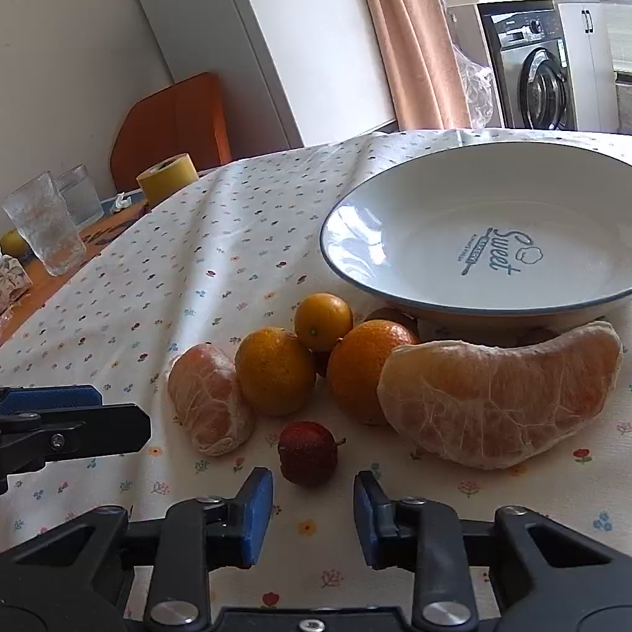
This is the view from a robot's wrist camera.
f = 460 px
1. Given the small red fruit and the empty white bowl, return the one farther from the camera.
empty white bowl
2. Ignore everything else; how wide is the small red fruit? (Unit: m)
0.023
3. Compare the depth of the kumquat and the big peeled wedge; which is closer to the camera?
big peeled wedge
